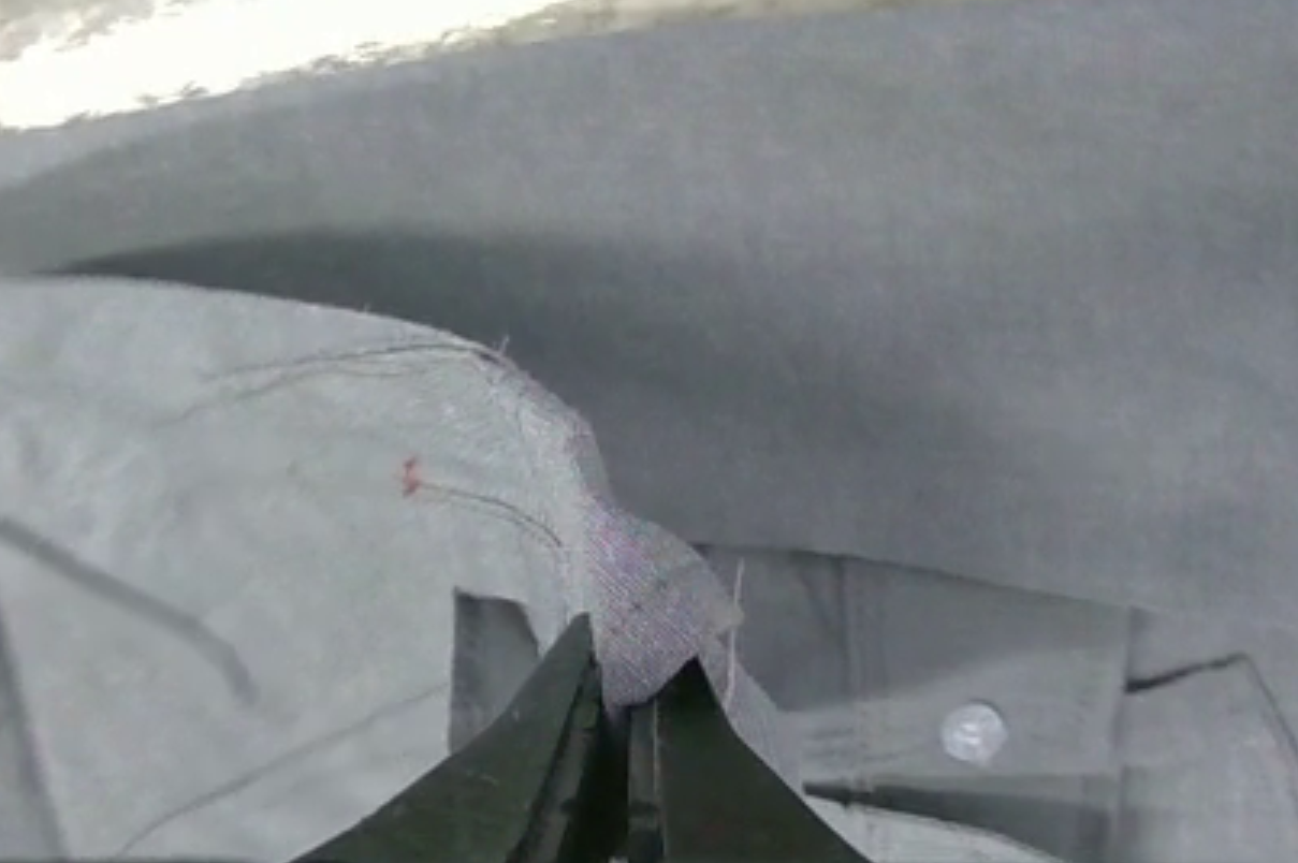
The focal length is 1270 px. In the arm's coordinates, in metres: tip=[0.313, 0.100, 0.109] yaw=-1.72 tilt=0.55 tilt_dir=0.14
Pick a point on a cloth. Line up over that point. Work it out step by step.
Cloth: pixel (1116, 368)
Where the gripper would land: (740, 413)
Gap right in the image ≈ 0.068 m
Gap up in the image ≈ 0.011 m
Image right, in the arm's axes = (cos(yaw), sin(yaw)) = (cos(-1.72), sin(-1.72)) = (-0.149, -0.989)
Image up, in the arm's axes = (-sin(yaw), cos(yaw)) = (0.989, -0.149)
Move = gap right * image right + gap up * image up = 0.068 * (-0.149, -0.989) + 0.011 * (0.989, -0.149) = (0.001, -0.069) m
Target = tip + move = (0.313, 0.100) + (0.001, -0.069) = (0.314, 0.031) m
Distance to move = sqrt(0.001^2 + (-0.069)^2) = 0.069 m
Already lined up (within 0.02 m)? 0.069 >= 0.02, so no
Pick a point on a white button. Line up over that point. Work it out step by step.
White button: pixel (974, 735)
Where the gripper would land: (740, 413)
Gap right in the image ≈ 0.049 m
Gap up in the image ≈ -0.063 m
Image right, in the arm's axes = (cos(yaw), sin(yaw)) = (cos(-1.72), sin(-1.72)) = (-0.149, -0.989)
Image up, in the arm's axes = (-sin(yaw), cos(yaw)) = (0.989, -0.149)
Move = gap right * image right + gap up * image up = 0.049 * (-0.149, -0.989) + (-0.063) * (0.989, -0.149) = (-0.070, -0.039) m
Target = tip + move = (0.313, 0.100) + (-0.070, -0.039) = (0.243, 0.061) m
Distance to move = sqrt((-0.070)^2 + (-0.039)^2) = 0.080 m
Already lined up (within 0.02 m)? 0.080 >= 0.02, so no
